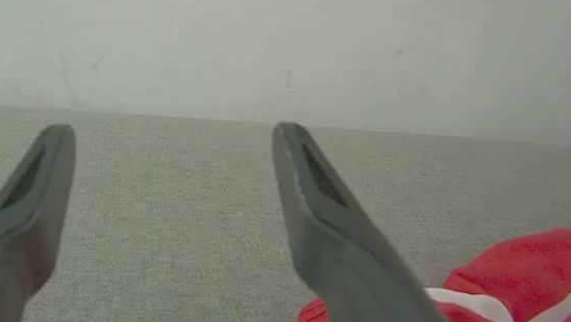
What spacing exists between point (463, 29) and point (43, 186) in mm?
606

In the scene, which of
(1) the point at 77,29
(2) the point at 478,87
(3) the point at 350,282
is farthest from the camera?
(2) the point at 478,87

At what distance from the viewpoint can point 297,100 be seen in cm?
62.6

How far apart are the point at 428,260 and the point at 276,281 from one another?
3.88 inches

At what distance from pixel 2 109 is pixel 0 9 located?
5.75 inches

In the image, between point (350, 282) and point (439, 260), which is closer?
point (350, 282)

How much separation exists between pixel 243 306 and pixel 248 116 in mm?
372

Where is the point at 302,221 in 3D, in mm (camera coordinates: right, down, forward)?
(2, 9, 84)

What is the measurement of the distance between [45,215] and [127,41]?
493mm

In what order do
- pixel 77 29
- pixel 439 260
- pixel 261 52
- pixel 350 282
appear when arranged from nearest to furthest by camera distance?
pixel 350 282 < pixel 439 260 < pixel 77 29 < pixel 261 52

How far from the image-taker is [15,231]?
73mm

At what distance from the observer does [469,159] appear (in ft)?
1.579

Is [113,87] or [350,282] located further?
[113,87]

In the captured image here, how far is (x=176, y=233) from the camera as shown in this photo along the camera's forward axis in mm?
308

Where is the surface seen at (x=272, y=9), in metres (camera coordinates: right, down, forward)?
(-0.013, -0.164, 0.548)

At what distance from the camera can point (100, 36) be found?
1.716 feet

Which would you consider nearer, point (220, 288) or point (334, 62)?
point (220, 288)

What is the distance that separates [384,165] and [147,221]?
0.211 m

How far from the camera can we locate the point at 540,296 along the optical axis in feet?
0.967

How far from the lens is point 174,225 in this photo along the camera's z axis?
314mm

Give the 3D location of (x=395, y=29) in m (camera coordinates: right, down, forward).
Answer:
(0.125, -0.150, 0.594)

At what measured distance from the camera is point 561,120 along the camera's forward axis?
0.724m

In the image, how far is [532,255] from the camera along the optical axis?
0.322 meters
